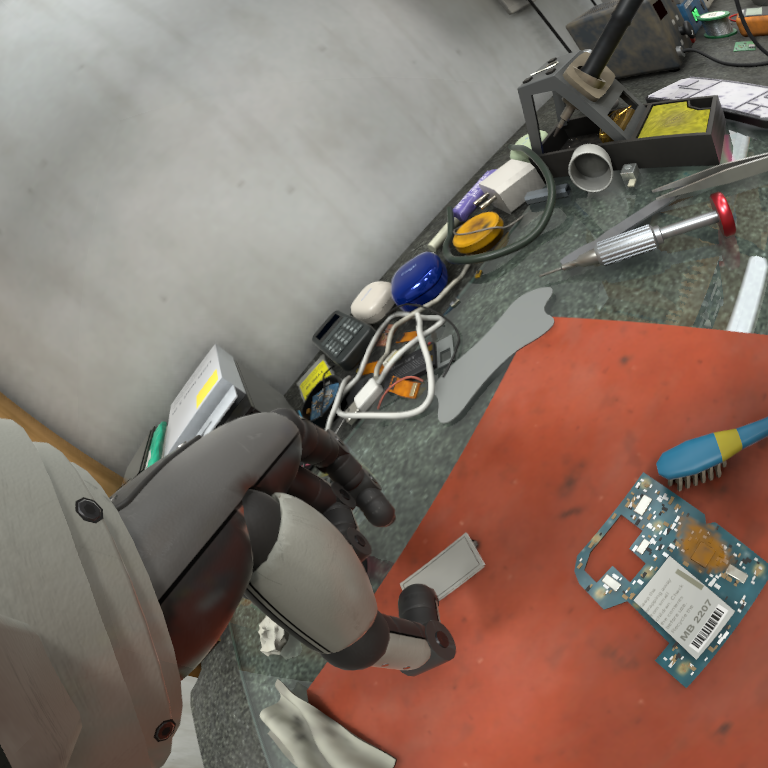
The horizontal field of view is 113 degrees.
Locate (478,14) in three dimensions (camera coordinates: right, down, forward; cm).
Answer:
(12.5, -48.8, 34.0)

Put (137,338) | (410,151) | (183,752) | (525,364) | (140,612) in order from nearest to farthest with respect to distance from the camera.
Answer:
(140,612)
(525,364)
(137,338)
(410,151)
(183,752)

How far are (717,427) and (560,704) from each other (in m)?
0.108

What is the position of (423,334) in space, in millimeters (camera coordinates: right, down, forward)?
(26, -32, 251)

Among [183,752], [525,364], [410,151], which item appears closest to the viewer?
[525,364]

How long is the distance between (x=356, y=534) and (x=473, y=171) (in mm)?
434

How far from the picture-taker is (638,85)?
28.0 cm

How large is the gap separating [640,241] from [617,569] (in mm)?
156

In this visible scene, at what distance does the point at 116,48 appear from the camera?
0.205 m

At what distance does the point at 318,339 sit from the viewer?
1.210 feet

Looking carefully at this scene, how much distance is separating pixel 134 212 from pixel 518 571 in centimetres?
38.3

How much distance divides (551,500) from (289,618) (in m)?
0.108

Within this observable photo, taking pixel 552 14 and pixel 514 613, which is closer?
pixel 514 613

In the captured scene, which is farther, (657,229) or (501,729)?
(657,229)

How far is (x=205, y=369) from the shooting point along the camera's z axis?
0.302 metres

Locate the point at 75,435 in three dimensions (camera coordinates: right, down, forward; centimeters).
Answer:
(-30.9, 5.2, 30.4)

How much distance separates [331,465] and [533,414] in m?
0.091

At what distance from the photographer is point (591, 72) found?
183 millimetres

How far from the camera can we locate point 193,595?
0.049 meters

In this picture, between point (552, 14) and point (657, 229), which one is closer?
point (657, 229)

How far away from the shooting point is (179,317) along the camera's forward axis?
0.326 meters

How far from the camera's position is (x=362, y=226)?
0.378 metres

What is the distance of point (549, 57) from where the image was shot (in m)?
0.403
